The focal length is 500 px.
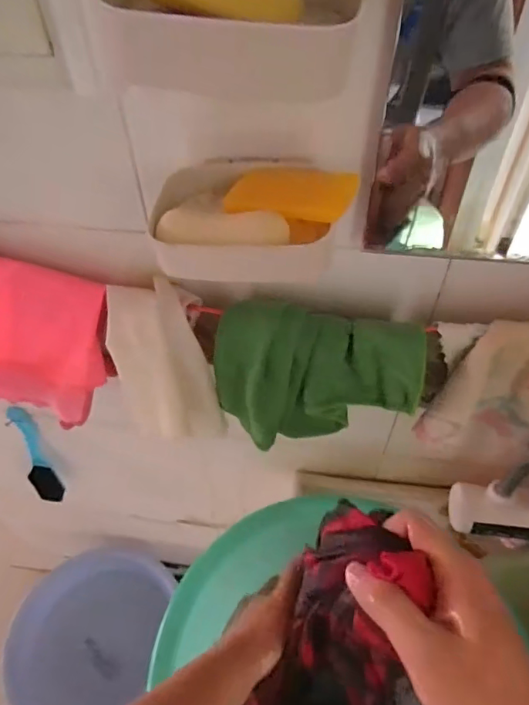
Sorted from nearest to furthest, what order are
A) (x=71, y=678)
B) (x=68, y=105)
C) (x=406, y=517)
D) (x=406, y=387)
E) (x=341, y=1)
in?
(x=341, y=1) < (x=406, y=517) < (x=406, y=387) < (x=68, y=105) < (x=71, y=678)

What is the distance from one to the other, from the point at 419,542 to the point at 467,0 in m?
0.756

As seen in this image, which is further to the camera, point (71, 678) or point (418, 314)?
point (71, 678)

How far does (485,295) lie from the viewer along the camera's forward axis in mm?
447

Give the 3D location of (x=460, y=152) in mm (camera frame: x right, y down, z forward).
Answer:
(259, -264, 662)

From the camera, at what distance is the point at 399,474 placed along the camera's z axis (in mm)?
686

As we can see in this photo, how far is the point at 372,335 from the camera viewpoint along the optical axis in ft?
1.387

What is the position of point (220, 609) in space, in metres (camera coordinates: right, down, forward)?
(-0.044, 0.262, 0.511)

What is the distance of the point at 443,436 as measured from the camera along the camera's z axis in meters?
0.460

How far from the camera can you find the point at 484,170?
1.828 metres

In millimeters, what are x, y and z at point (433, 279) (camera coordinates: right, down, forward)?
(145, -63, 431)

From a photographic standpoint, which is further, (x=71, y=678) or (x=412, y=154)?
(x=71, y=678)

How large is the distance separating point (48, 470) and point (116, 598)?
1.438 ft

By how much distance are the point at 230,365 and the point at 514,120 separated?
163.8cm

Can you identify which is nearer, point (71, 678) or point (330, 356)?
point (330, 356)

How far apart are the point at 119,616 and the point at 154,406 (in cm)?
84.7

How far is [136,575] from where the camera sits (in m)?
1.105

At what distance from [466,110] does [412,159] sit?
14.1 cm

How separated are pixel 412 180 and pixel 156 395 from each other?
1.283 feet

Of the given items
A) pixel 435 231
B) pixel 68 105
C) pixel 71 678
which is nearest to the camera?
pixel 68 105

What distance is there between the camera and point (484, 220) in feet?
6.212

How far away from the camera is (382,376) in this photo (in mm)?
436

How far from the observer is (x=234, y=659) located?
41.1cm
